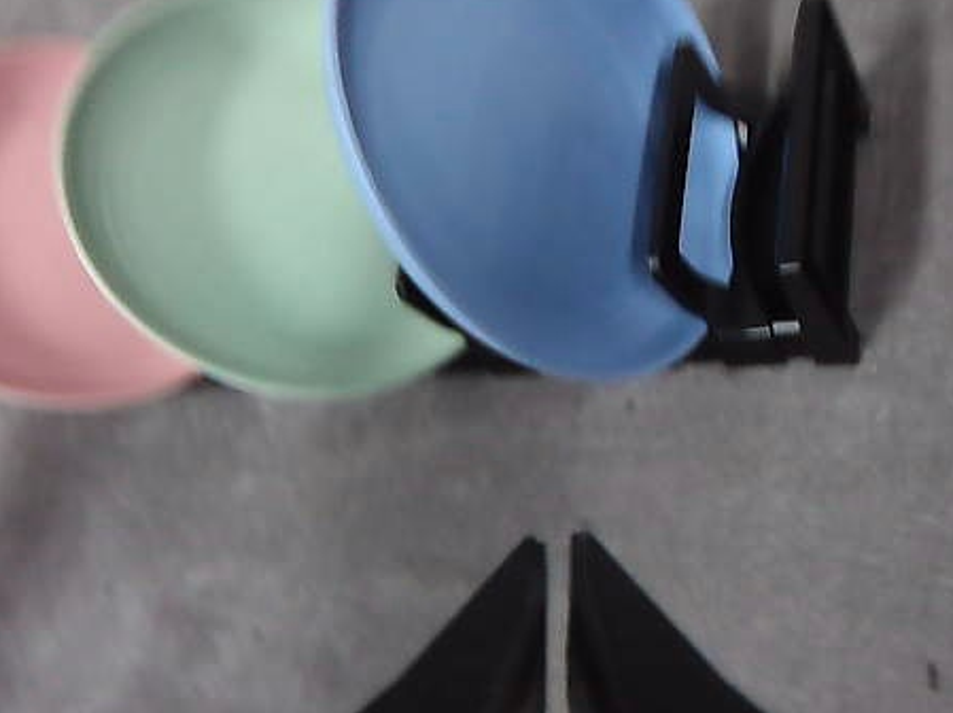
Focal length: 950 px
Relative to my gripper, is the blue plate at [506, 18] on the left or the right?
left
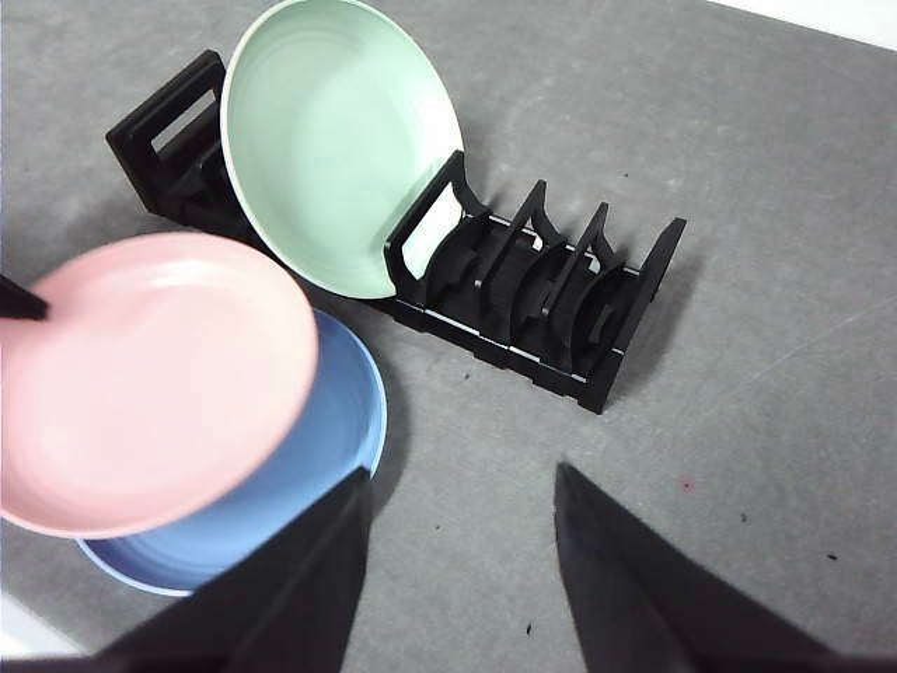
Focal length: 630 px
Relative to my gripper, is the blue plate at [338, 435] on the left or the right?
left
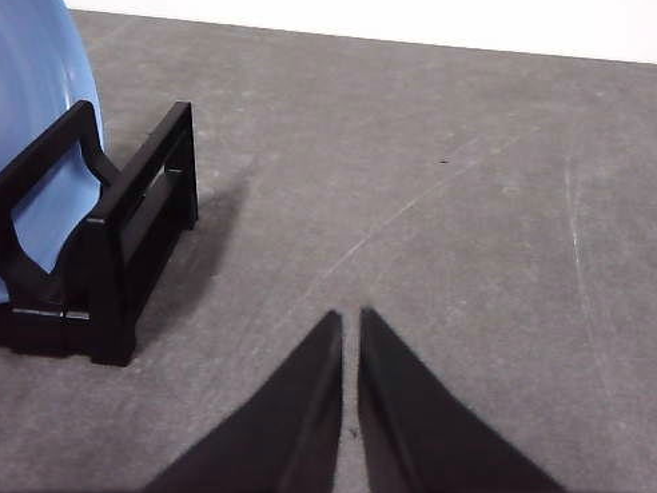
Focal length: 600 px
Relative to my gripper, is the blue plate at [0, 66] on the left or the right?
left
